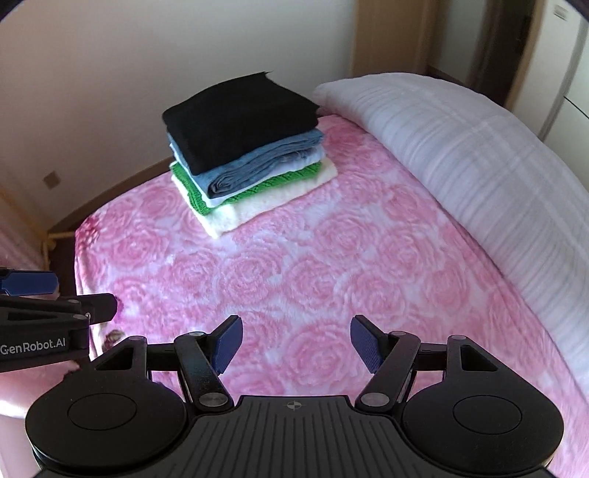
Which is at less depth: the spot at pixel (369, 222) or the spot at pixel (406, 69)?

the spot at pixel (369, 222)

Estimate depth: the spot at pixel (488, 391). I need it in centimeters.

approximately 5.4 cm

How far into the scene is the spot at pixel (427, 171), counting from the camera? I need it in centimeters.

approximately 56.1 cm

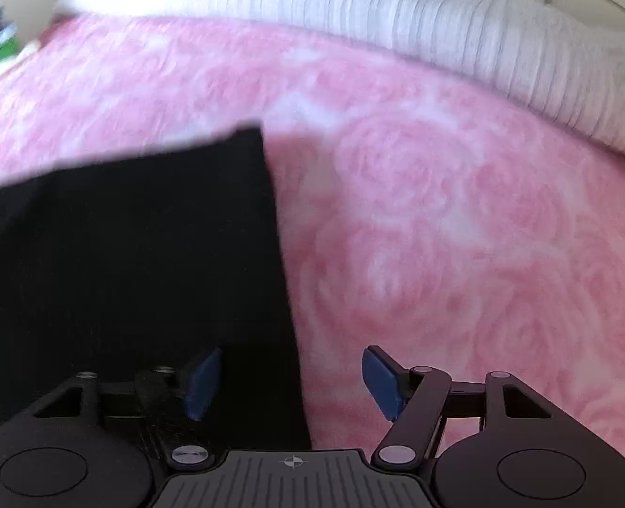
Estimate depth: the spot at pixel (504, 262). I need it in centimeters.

approximately 23.0 cm

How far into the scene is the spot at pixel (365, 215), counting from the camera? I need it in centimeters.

approximately 25.3 cm

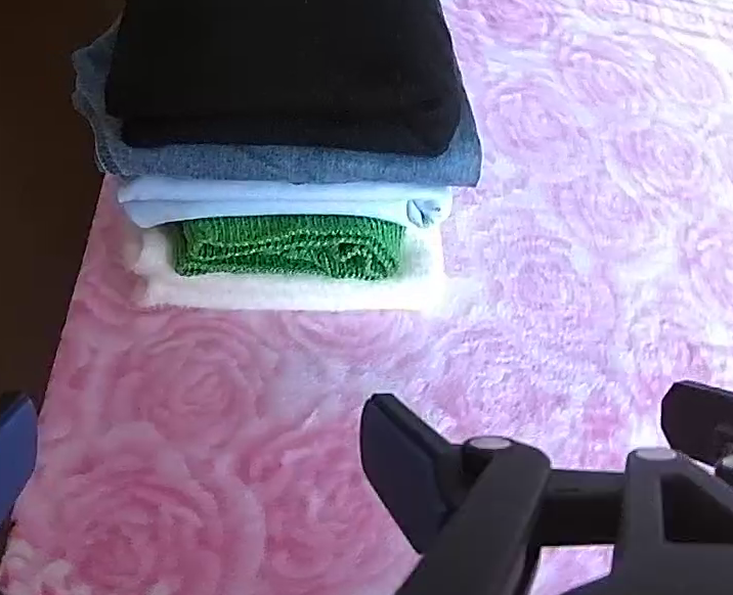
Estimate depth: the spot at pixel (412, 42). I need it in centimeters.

approximately 47.3 cm

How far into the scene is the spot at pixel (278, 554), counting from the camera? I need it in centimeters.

approximately 46.0 cm

